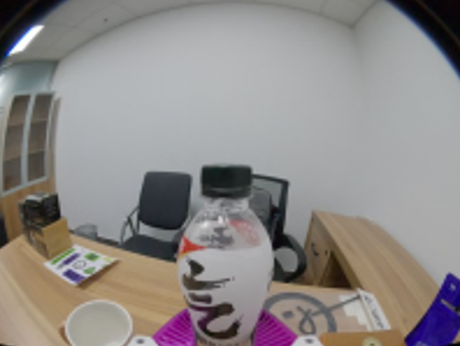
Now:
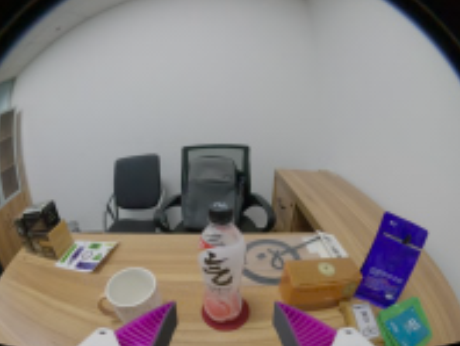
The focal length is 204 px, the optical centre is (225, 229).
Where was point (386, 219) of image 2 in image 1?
[447, 282]
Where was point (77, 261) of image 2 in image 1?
[67, 268]
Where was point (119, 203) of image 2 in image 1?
[141, 217]
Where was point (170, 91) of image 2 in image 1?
[213, 111]
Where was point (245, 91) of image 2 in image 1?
[290, 122]
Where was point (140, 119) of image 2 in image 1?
[178, 135]
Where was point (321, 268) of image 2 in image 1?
[367, 345]
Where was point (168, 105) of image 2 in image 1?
[209, 125]
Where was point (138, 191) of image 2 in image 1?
[163, 209]
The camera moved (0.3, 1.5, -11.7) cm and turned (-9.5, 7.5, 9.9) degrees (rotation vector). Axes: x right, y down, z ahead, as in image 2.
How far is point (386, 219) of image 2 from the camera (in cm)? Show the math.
Same point in image 1: (447, 282)
Lens distortion: too large to triangulate
Depth ≈ 29.5 cm
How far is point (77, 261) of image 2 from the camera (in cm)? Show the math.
Same point in image 1: (67, 268)
Lens distortion: too large to triangulate
Depth ≈ 46.3 cm
